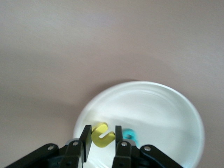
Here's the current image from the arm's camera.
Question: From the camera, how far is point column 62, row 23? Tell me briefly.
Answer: Roughly 20.1 cm from the viewpoint.

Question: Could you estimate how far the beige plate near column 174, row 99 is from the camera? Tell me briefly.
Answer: It's roughly 20.5 cm from the lens.

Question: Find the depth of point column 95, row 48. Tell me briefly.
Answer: That's 20.7 cm.

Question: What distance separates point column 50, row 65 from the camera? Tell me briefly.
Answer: It's 21.2 cm away.

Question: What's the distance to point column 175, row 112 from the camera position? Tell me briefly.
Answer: I'd say 21.6 cm.

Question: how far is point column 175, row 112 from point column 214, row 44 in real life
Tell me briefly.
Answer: approx 12.1 cm

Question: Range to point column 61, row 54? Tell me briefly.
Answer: Estimated at 20.9 cm.

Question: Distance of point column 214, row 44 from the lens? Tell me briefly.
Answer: 20.6 cm or so.

